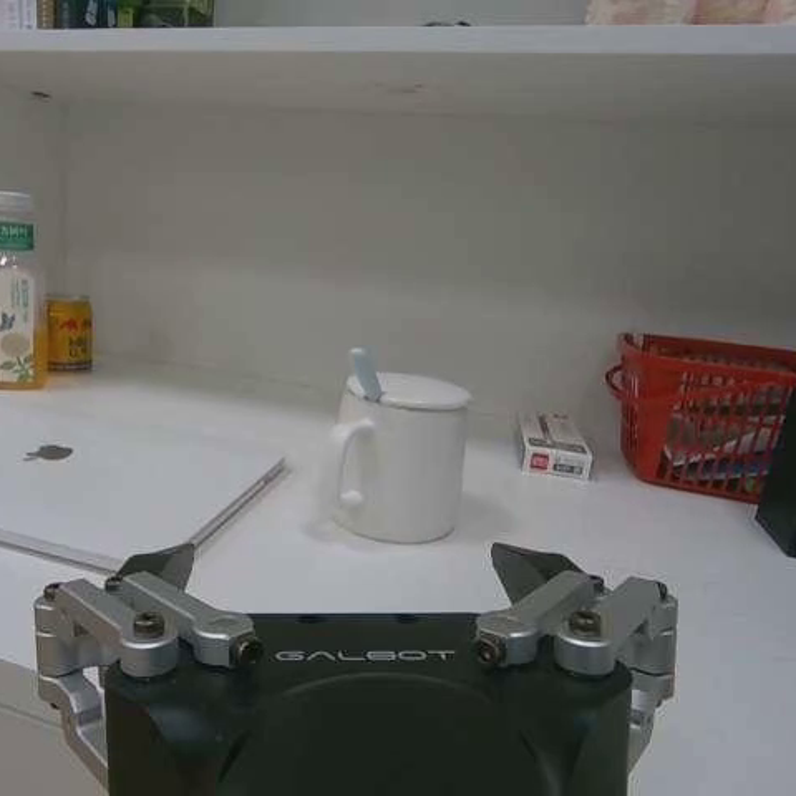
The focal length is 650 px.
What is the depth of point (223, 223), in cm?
81.7
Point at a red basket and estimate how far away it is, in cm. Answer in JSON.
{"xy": [707, 431], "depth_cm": 54.0}
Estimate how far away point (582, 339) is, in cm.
71.5
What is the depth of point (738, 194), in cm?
64.1
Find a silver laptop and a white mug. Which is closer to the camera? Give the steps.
Silver laptop: at (29, 473), depth ~ 45.0 cm
White mug: at (400, 456), depth ~ 40.8 cm
Depths: 40.8 < 45.0
Answer: white mug
